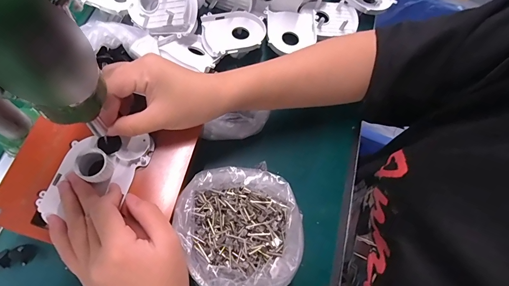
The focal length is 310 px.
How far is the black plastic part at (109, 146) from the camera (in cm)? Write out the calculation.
Opposite edges: (97, 144), (122, 144)
Physical size ≈ 2.3 cm
Size in pixels = 122 − 97 = 25 px
Depth = focal length × physical size / size in pixels = 310 × 2.3 / 25 = 28.5 cm
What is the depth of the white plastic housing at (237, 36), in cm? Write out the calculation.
Opposite edges: (201, 35), (266, 29)
Physical size ≈ 8.7 cm
Size in pixels = √((266 − 201)² + (35 − 29)²) = 65 px
Depth = focal length × physical size / size in pixels = 310 × 8.7 / 65 = 41.5 cm
